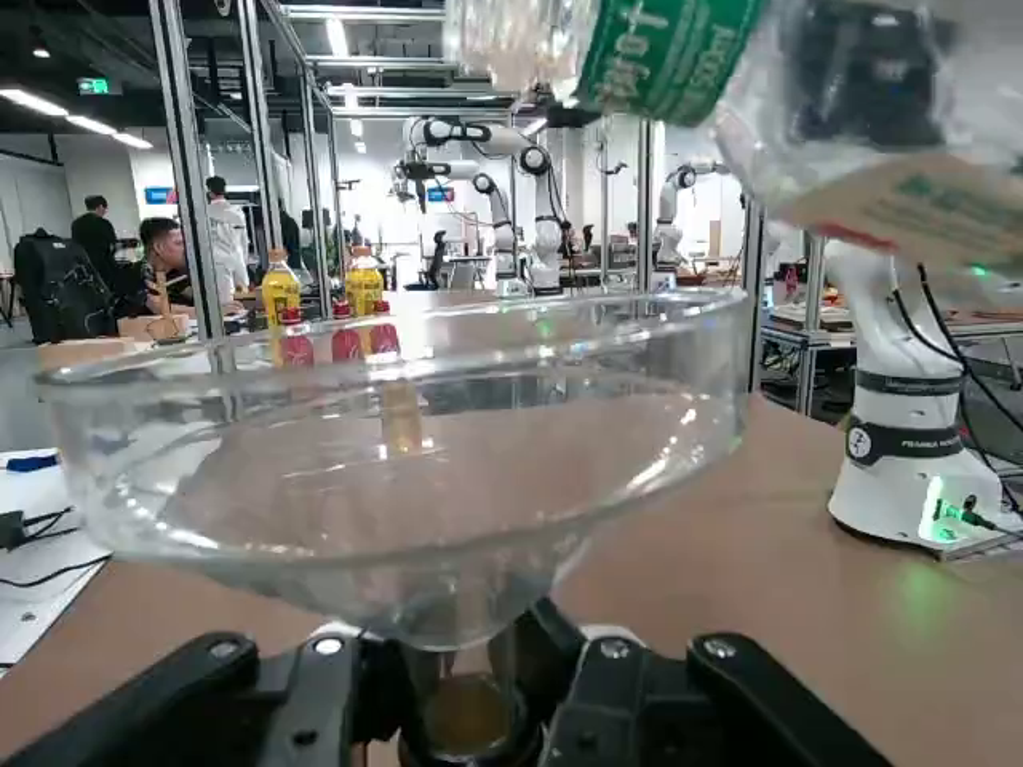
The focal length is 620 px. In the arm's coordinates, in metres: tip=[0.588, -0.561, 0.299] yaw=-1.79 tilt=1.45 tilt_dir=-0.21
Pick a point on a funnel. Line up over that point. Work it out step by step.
Funnel: pixel (413, 464)
Going straight down, the gripper lands: below the image
Error right in the image ≈ -0.003 m
Error up in the image ≈ -0.051 m (measured in the arm's xy plane; from this camera angle, the point appears above the landing spot)
Image right, in the arm's axes = (cos(yaw), sin(yaw)) = (cos(-1.79), sin(-1.79)) = (-0.217, -0.976)
Image up, in the arm's axes = (-sin(yaw), cos(yaw)) = (0.976, -0.217)
Move = error right · image right + error up · image up = -0.003 · (-0.217, -0.976) + (-0.051) · (0.976, -0.217) = (-0.049, 0.014) m
Goal = tip + move = (0.588, -0.561) + (-0.049, 0.014) = (0.539, -0.547) m
Length of the move = √((-0.049)² + 0.014²) = 0.051 m
Lined up already (within 0.02 m)? 0.051 ≥ 0.02, so no
